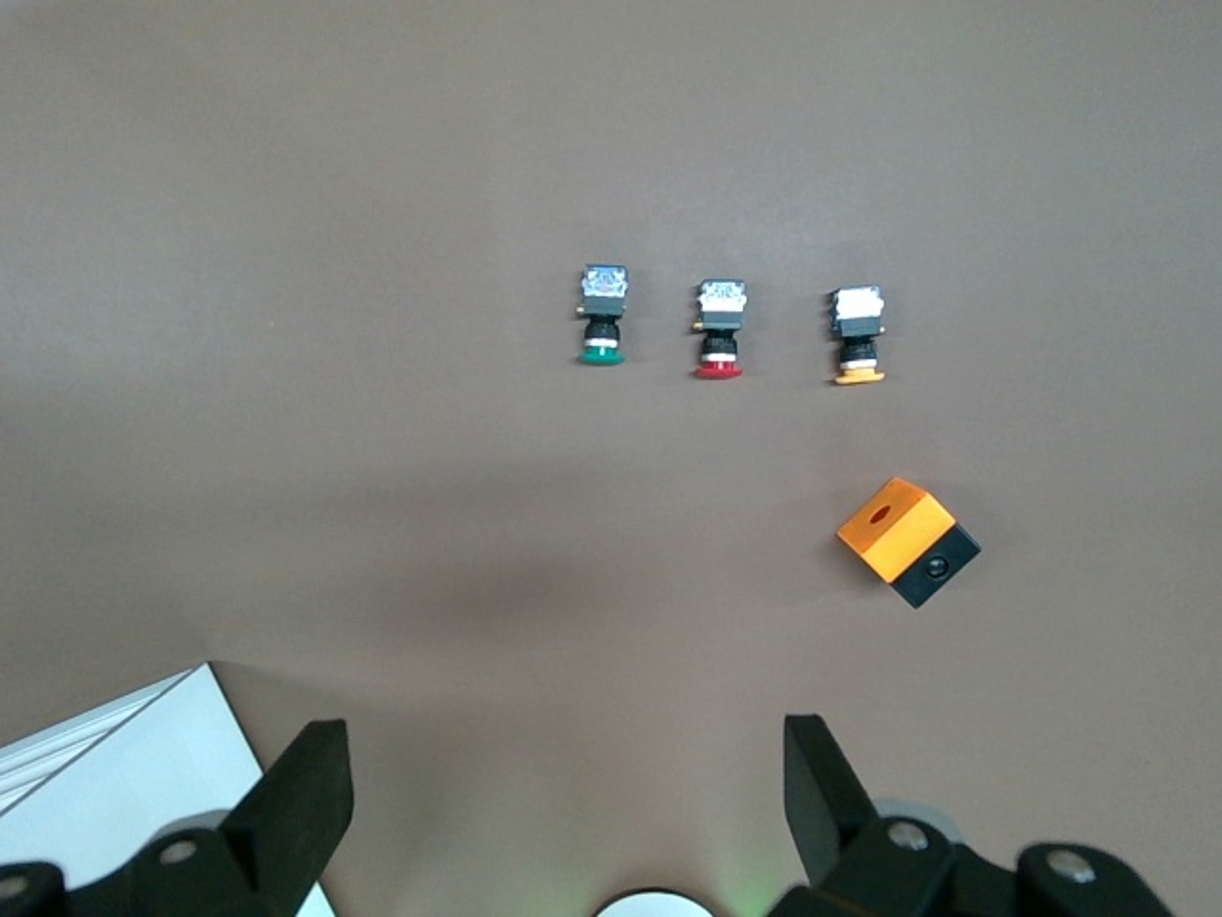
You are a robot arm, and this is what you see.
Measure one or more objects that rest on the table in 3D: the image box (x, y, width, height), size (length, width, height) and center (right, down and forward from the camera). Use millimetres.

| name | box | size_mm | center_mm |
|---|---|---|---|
| orange and black block | [838, 478, 142, 130] | [74, 72, 77] | [243, 64, 615] |
| small toy figure | [693, 279, 54, 101] | [82, 37, 30] | [89, -107, 616] |
| small toy figure | [577, 264, 51, 101] | [79, 36, 28] | [-7, -120, 617] |
| small toy figure | [831, 287, 53, 99] | [78, 38, 27] | [203, -102, 615] |

